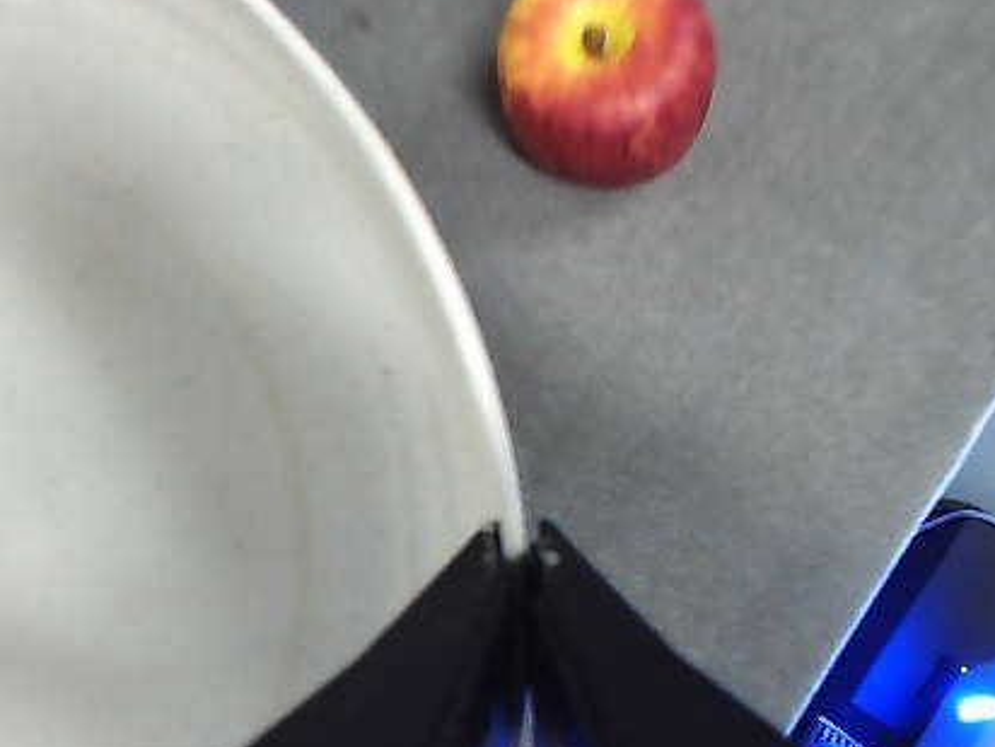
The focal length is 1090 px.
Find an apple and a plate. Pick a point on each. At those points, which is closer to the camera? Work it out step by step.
Apple: at (609, 32), depth ≈ 35.8 cm
Plate: at (117, 402), depth ≈ 18.1 cm
Compare the depths: 18.1 < 35.8
Answer: plate
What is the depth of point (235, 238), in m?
0.163
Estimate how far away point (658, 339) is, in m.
0.372
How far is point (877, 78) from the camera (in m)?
0.392
